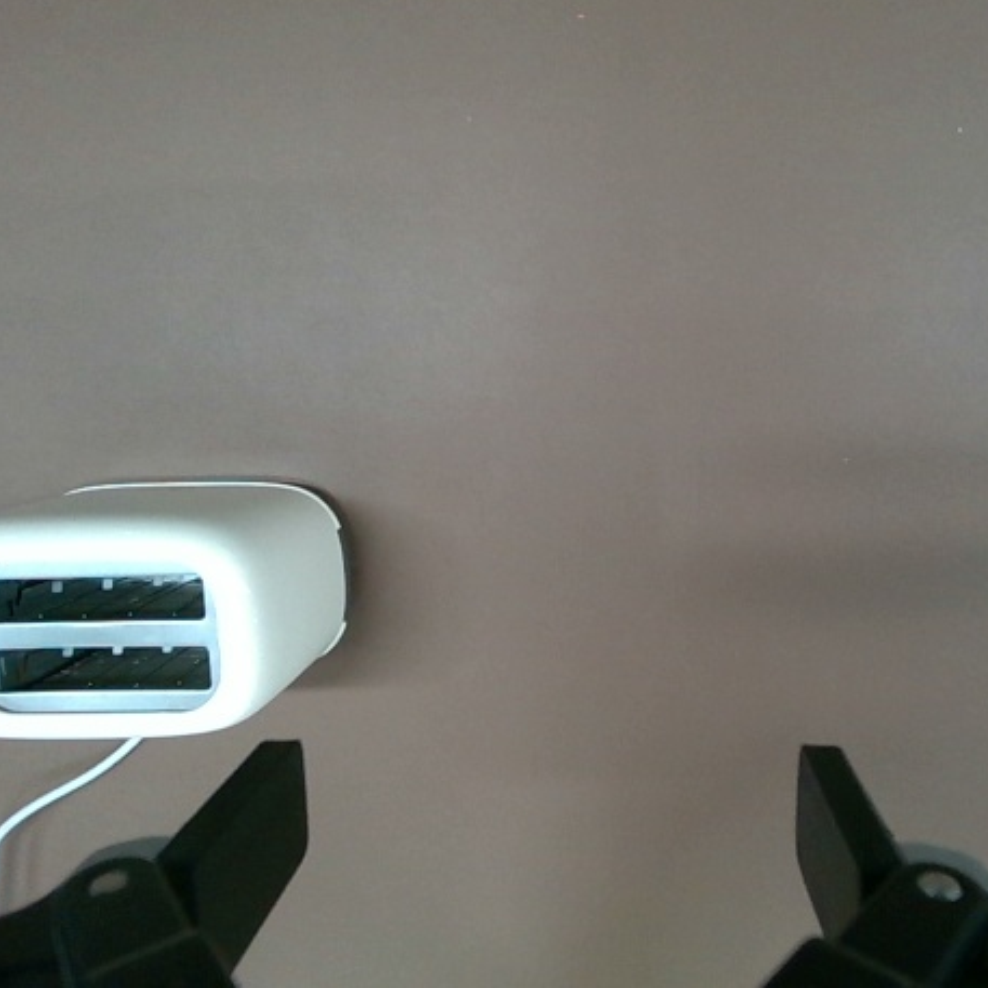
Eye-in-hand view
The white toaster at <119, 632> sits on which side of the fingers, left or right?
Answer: left
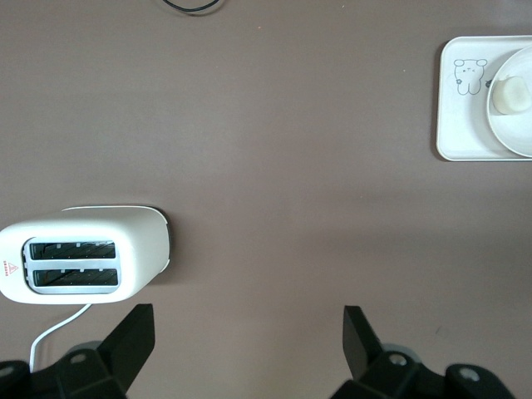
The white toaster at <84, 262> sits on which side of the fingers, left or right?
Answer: left
